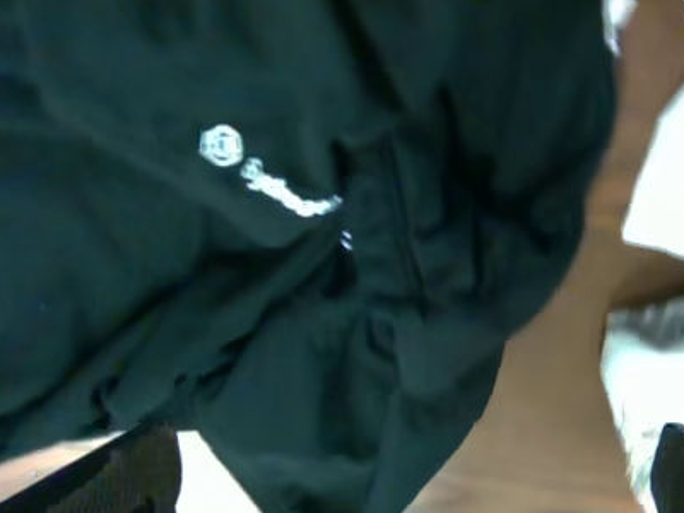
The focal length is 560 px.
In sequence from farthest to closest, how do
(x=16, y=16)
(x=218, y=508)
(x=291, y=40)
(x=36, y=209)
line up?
1. (x=218, y=508)
2. (x=36, y=209)
3. (x=16, y=16)
4. (x=291, y=40)

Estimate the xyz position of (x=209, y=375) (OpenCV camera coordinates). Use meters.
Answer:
(-0.068, 0.062, 0.299)

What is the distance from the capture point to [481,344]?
25.2 centimetres

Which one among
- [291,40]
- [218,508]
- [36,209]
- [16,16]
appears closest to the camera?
[291,40]

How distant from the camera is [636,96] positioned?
0.829 feet

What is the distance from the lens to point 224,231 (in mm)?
291

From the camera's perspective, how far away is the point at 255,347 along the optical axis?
0.944 feet

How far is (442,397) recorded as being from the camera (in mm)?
279

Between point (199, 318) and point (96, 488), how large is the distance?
0.215m

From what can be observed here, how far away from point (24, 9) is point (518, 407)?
312mm

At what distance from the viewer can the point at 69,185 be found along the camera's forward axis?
0.969 feet

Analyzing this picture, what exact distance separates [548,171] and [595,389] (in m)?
0.136

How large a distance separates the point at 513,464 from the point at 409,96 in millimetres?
222

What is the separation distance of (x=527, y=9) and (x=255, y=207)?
0.150 m

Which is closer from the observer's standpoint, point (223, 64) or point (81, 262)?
point (223, 64)

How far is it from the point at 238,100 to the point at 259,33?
0.097 ft

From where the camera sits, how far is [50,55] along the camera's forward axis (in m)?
0.262

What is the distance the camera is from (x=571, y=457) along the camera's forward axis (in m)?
0.316

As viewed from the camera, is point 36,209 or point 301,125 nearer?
point 301,125

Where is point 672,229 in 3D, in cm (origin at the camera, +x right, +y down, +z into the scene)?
(17.0, -1.4, 26.5)

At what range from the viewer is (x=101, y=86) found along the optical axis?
261mm

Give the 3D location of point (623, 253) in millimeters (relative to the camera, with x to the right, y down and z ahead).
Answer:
(148, -1, 276)
